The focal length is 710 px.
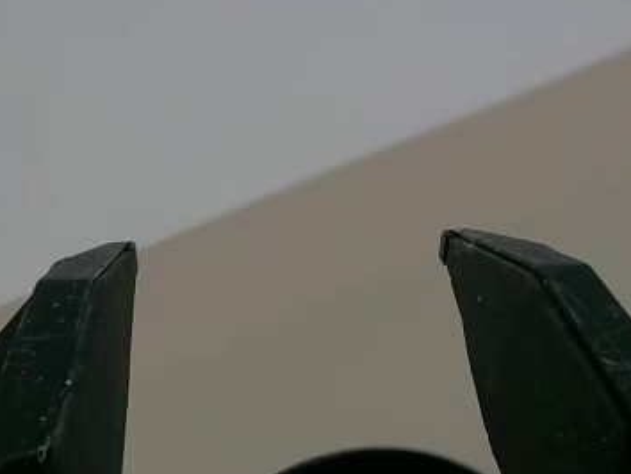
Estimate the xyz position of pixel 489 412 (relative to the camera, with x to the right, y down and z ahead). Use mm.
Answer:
(22, 23, 97)

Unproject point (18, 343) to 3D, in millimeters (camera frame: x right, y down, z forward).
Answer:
(-29, 11, 67)

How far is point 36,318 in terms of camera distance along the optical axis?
7.0 centimetres

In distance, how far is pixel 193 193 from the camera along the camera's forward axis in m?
0.626

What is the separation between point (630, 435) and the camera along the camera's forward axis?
0.067m

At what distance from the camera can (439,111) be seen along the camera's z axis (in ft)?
2.326

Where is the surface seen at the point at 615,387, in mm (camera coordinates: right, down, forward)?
(27, 14, 69)

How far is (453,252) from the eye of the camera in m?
0.108

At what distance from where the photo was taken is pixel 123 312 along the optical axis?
3.65 inches

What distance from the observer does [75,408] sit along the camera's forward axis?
0.064m

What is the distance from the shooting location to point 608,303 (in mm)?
78

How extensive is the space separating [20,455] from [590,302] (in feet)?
0.191

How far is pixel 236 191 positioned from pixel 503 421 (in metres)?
0.565

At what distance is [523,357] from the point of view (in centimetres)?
8.5
